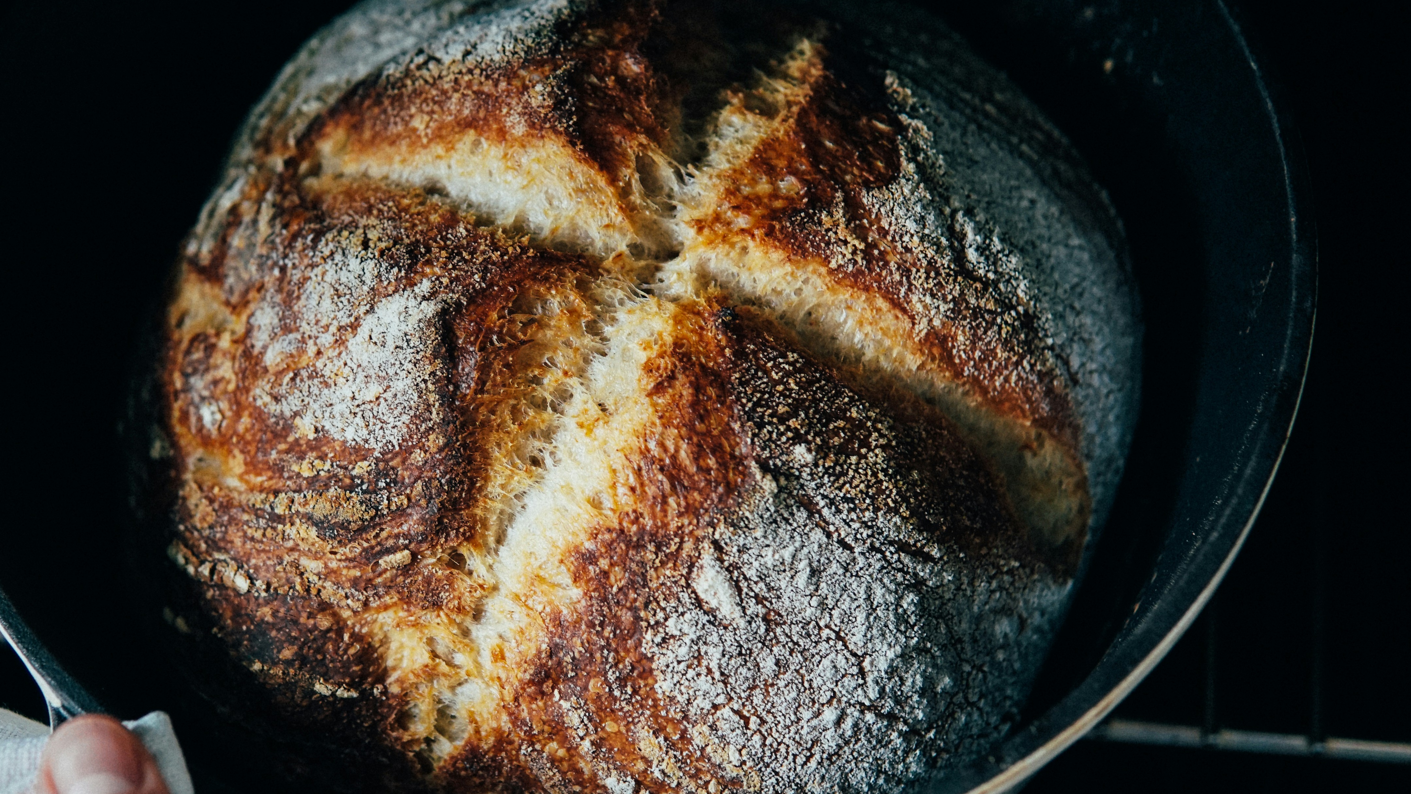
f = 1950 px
Q: So how far away from us is the crusty bread in this picture? Answer in m.
A: 0.384 meters
